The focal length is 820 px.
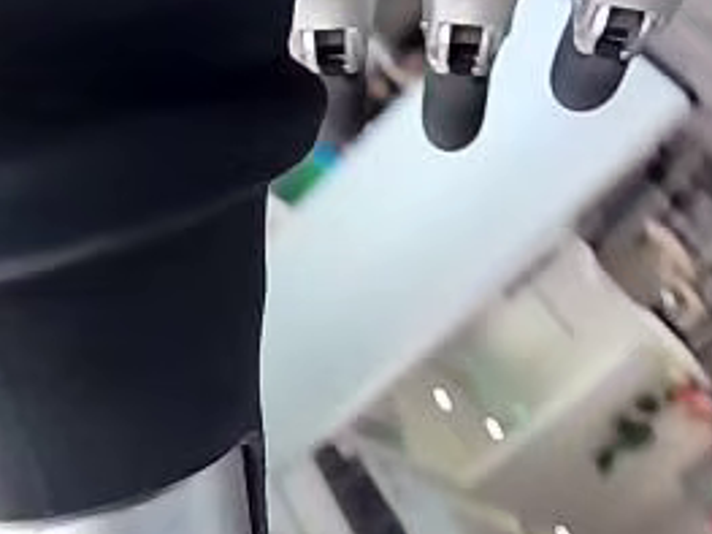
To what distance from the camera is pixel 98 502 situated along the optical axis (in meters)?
0.066

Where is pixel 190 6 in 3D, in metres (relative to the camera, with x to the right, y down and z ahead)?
(-0.011, -0.017, 0.057)

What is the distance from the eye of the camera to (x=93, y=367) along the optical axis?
0.196 feet

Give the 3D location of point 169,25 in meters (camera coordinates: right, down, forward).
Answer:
(-0.013, -0.016, 0.057)

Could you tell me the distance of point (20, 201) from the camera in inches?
2.04

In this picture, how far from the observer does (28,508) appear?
0.064 metres

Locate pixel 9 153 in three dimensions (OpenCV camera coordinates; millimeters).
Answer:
(-22, -7, 52)

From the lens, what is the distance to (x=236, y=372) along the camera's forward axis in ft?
0.245

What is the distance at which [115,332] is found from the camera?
0.198 feet

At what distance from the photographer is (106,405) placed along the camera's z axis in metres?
0.062

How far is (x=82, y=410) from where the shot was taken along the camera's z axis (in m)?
0.061

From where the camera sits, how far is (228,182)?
0.065 m
